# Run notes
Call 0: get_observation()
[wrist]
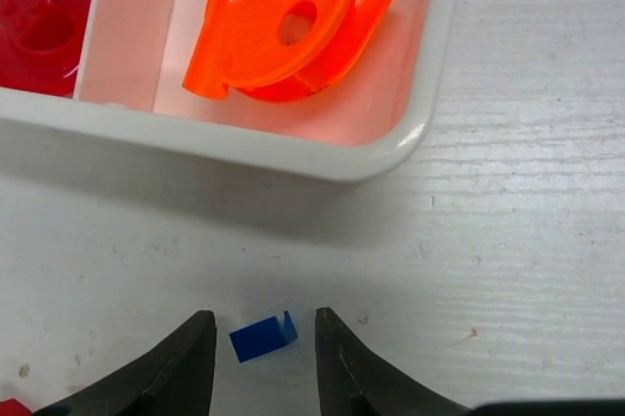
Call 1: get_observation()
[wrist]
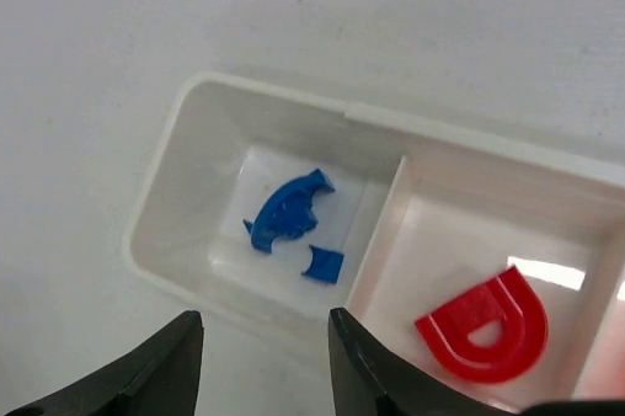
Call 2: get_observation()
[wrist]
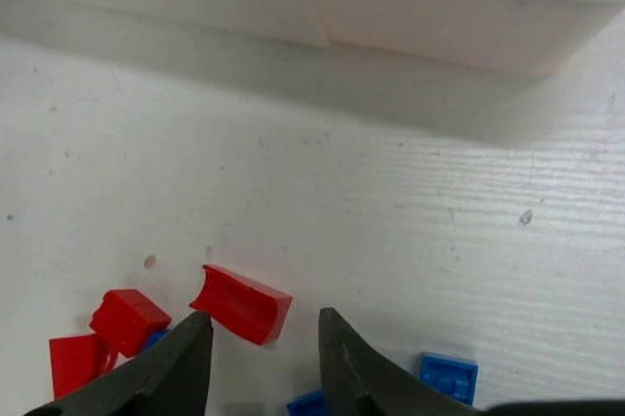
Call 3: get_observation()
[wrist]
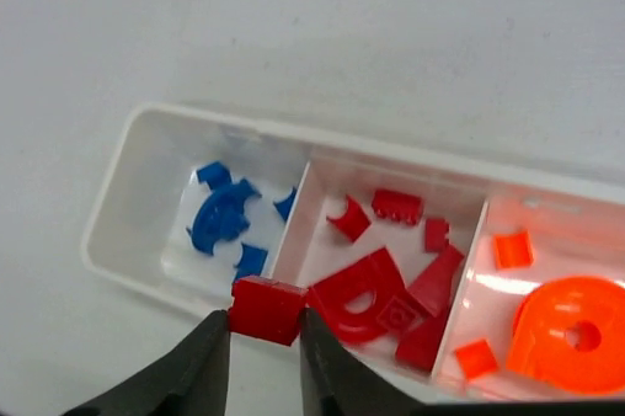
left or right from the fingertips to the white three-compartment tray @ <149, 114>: left
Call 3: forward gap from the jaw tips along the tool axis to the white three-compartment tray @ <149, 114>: 151mm
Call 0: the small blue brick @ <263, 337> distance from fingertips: 7mm
